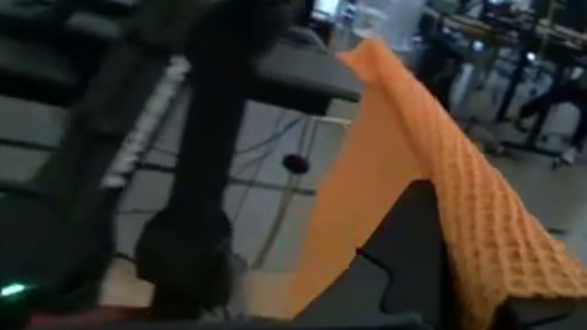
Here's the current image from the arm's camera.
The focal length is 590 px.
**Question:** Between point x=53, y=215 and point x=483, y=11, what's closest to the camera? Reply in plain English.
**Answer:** Measured from the camera, the closer of point x=53, y=215 and point x=483, y=11 is point x=53, y=215.

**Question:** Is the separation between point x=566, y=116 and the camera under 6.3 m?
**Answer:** yes

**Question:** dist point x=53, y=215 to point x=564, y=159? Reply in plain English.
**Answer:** The distance from point x=53, y=215 to point x=564, y=159 is 4.78 m.

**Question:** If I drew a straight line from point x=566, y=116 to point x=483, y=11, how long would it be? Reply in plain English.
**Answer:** The 3D distance between point x=566, y=116 and point x=483, y=11 comes to 1.11 m.

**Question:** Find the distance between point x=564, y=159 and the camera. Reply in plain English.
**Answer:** Point x=564, y=159 sits 4.52 m from the camera.

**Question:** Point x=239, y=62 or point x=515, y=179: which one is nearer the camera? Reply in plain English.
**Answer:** The nearer to the camera, of point x=239, y=62 and point x=515, y=179, is point x=239, y=62.

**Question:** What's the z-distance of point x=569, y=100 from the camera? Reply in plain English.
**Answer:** The estimated depth of point x=569, y=100 from the camera is 4.35 m.

